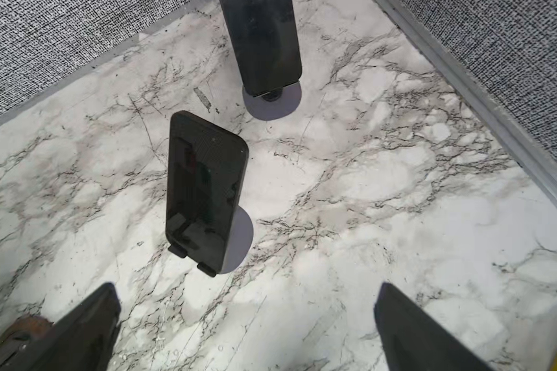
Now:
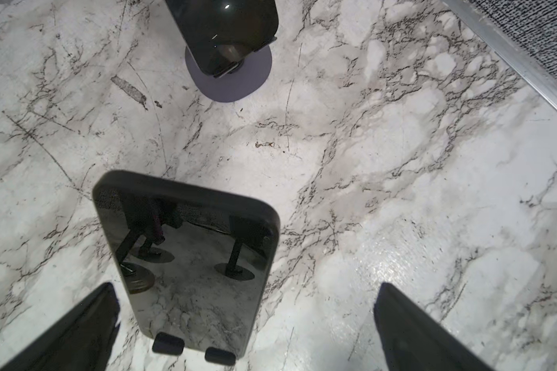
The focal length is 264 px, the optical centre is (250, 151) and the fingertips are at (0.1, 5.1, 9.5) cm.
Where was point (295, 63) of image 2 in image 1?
[317, 105]
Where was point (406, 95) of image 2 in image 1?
[401, 148]
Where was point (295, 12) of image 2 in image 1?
[326, 71]
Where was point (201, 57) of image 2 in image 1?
[247, 82]
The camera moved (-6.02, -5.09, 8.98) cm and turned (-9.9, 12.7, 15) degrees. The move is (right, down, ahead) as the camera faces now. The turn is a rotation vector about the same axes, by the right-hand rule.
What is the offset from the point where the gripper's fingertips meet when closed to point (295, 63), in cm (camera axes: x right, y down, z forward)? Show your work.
In image 1: (317, 105)
Lens distortion: small
Corrected for the turn = (317, 105) rotated by (9.9, -12.7, -15) degrees = (239, 49)
Parallax in x = 239 − 295 = -56 px
Pixels from centre = 239 − 250 = -11 px
Depth = (focal length × move right − pixels from centre × move ahead) / parallax = (264 × (-6.02) − (-11) × 8.98) / (-56) = (-1589.28 − (-98.78)) / (-56) = -1490.5 / (-56) = 26.6 cm
Right of the camera ≈ 4.6 cm
Down from the camera ≈ -8.3 cm
Offset = (right, down, depth) − fingertips = (4.6, -8.3, 26.6) − (0.1, 5.1, 9.5) = (4.5, -13.4, 17.1) cm
If I closed now, would that point be between the fingertips? no
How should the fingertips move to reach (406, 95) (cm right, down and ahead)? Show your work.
In image 1: (401, 148)
Lens distortion: small
Corrected for the turn = (401, 148) rotated by (9.9, -12.7, -15) degrees = (323, 75)
Parallax in x = 323 − 406 = -83 px
Pixels from centre = 323 − 250 = 73 px
Depth = (focal length × move right − pixels from centre × move ahead) / parallax = (264 × (-6.02) − 73 × 8.98) / (-83) = (-1589.28 − 655.54) / (-83) = -2244.82 / (-83) = 27.0 cm
Right of the camera ≈ 16.0 cm
Down from the camera ≈ -5.4 cm
Offset = (right, down, depth) − fingertips = (16.0, -5.4, 27.0) − (0.1, 5.1, 9.5) = (15.9, -10.5, 17.5) cm
If I closed now, would that point be between the fingertips? no
